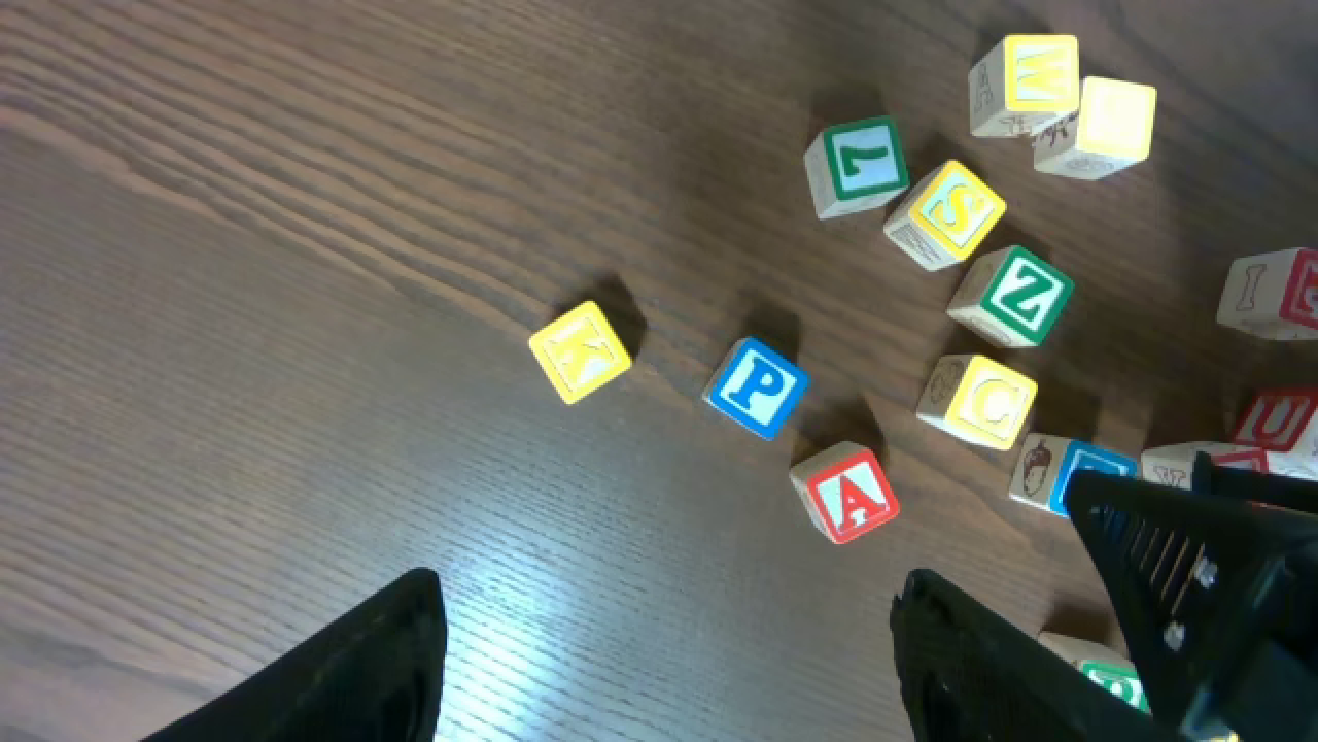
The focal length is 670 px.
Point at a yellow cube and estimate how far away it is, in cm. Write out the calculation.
Location: (579, 349)
Edge pixels: (558, 318), (601, 386)
Span in pixels = √((601 − 558)² + (386 − 318)²) = 80 px
Real span ≈ 3.1 cm
Distance from the camera = focal length × real span ÷ span in pixels = 670 × 3.1 ÷ 80 = 26.0 cm
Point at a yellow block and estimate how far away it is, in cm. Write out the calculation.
Location: (958, 209)
Edge pixels: (929, 186), (986, 234)
Span in pixels = √((986 − 929)² + (234 − 186)²) = 75 px
Real span ≈ 2.9 cm
Distance from the camera = focal length × real span ÷ span in pixels = 670 × 2.9 ÷ 75 = 25.9 cm
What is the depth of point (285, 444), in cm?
28.5
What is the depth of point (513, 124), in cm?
28.8
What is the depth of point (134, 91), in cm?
28.3
